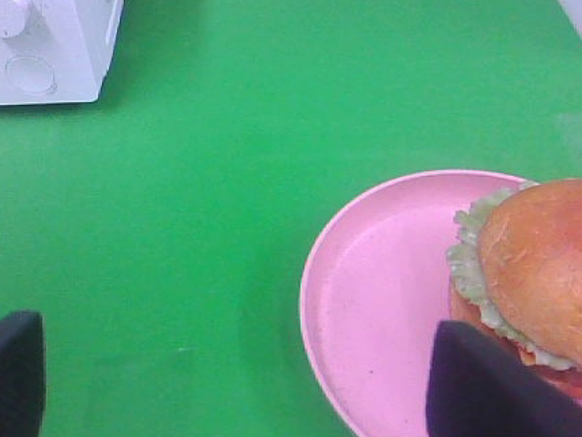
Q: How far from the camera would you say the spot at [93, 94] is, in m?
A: ~0.506 meters
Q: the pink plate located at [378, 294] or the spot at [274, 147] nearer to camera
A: The pink plate located at [378, 294]
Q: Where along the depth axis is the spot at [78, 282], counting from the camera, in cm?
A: ~41.0 centimeters
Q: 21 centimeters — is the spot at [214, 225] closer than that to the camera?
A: No
